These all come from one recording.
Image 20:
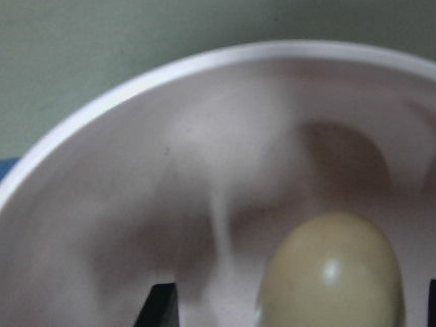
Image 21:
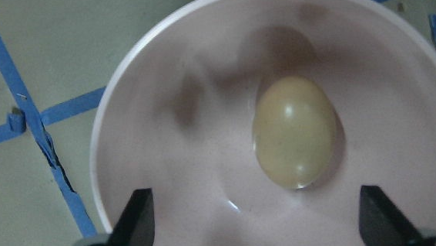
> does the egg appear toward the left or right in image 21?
Right
